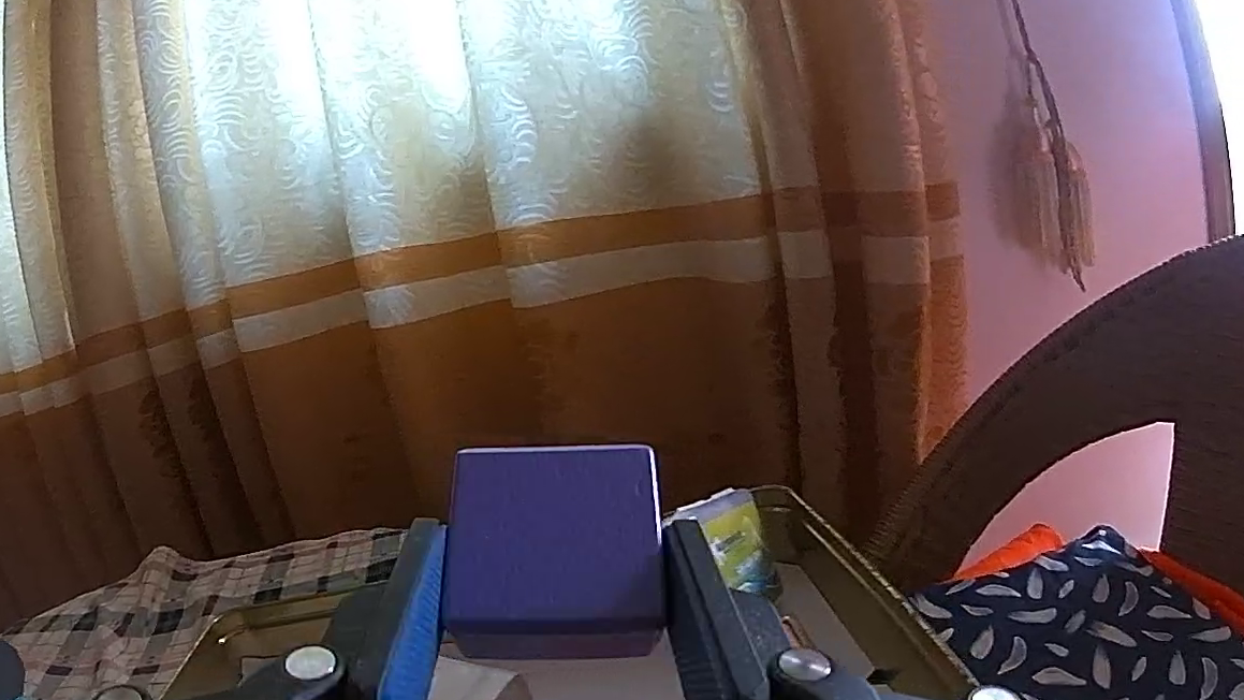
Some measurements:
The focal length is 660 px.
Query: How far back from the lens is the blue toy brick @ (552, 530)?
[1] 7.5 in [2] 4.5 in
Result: [2] 4.5 in
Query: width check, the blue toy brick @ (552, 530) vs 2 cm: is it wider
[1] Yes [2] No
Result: [1] Yes
